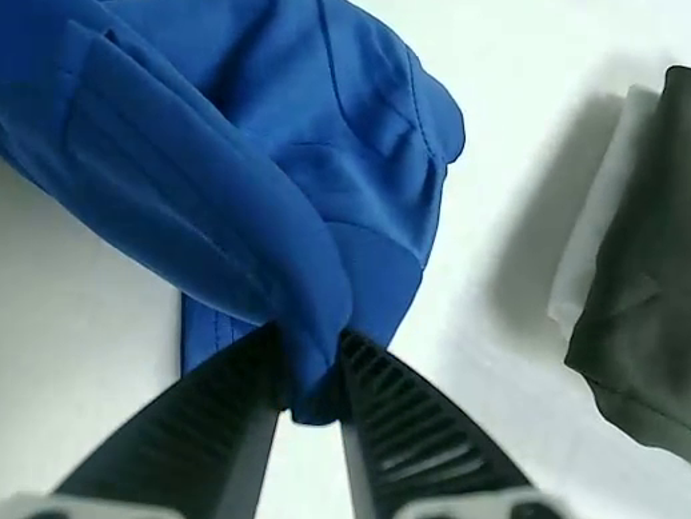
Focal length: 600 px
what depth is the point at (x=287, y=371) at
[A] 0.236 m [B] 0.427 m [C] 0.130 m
C
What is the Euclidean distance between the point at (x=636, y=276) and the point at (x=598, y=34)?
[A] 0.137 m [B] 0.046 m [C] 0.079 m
A
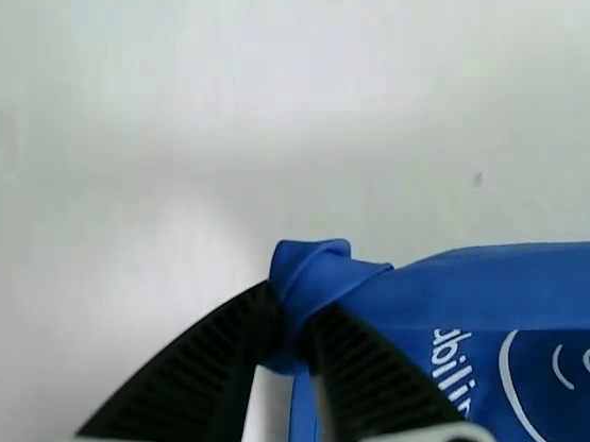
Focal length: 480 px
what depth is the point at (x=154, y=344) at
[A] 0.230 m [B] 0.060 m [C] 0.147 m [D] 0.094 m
A
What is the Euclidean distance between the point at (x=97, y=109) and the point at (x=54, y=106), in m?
0.021 m
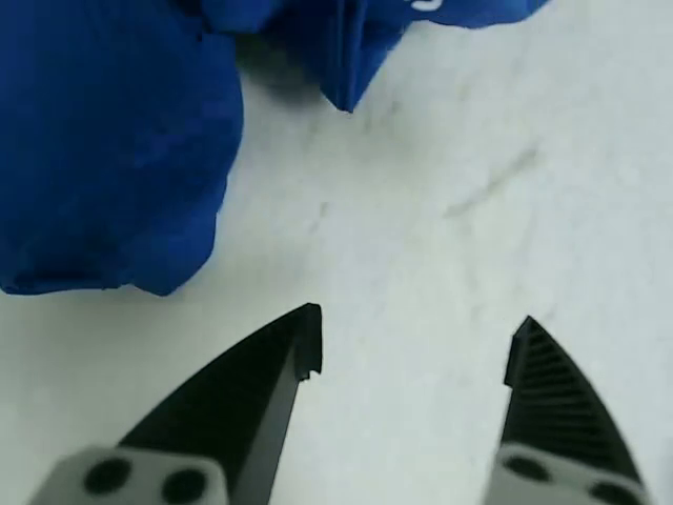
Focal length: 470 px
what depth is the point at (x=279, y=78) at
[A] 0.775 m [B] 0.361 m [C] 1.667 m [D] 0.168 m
D
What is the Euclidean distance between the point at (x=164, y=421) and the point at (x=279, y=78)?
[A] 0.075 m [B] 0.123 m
B
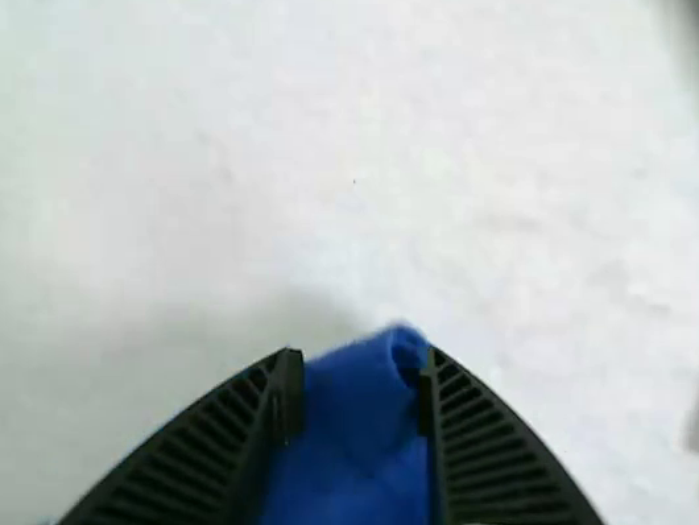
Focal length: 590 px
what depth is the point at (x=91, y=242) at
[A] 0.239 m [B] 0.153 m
B
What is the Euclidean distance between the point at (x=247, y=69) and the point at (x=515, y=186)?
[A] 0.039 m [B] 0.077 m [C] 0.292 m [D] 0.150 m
B
